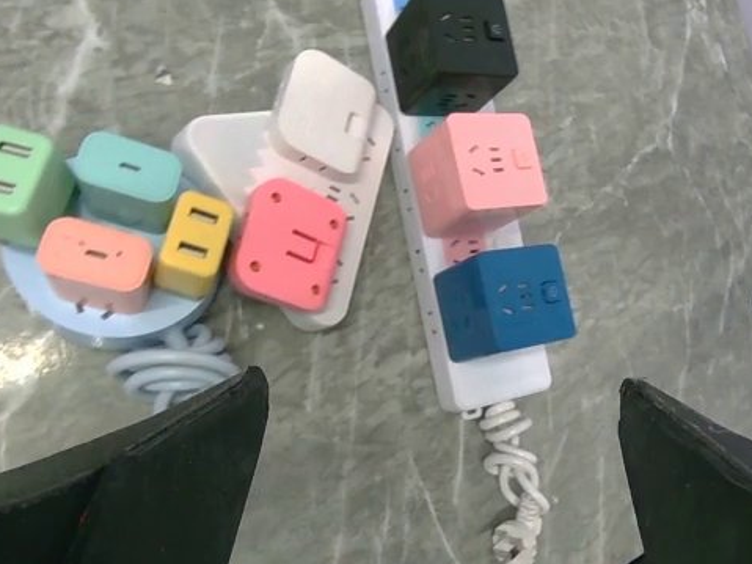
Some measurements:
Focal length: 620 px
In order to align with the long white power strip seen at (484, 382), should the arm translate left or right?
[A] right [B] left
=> [A]
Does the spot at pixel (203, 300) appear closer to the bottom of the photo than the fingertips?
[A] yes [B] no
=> [B]
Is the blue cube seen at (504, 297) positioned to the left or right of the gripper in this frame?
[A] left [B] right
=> [B]
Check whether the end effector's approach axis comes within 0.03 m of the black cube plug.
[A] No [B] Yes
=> [A]
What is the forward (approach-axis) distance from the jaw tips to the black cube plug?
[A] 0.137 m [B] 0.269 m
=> [B]
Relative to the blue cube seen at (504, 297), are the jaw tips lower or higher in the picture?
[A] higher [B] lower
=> [B]
